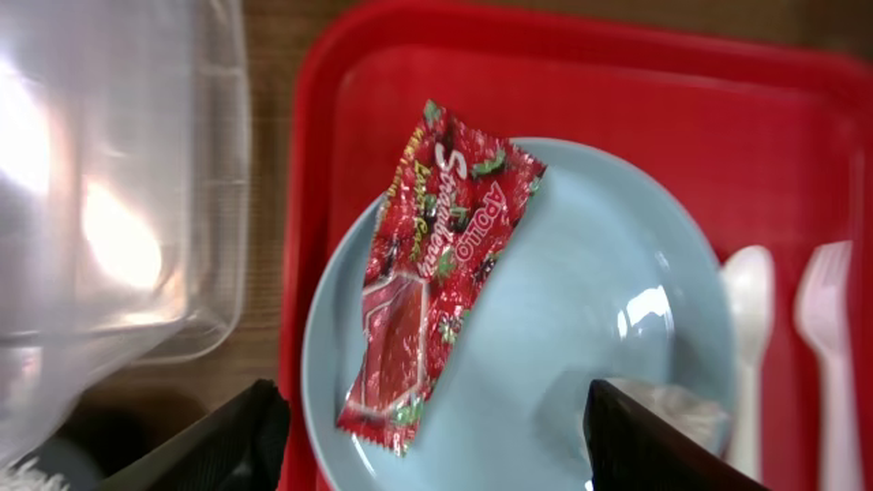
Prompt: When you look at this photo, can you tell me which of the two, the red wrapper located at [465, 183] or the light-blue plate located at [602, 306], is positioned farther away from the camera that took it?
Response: The light-blue plate.

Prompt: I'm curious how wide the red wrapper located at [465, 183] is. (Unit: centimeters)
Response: 4.6 centimeters.

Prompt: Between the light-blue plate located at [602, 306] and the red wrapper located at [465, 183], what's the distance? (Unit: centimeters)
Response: 8.8 centimeters.

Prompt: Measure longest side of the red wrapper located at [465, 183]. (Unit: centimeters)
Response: 12.9 centimeters.

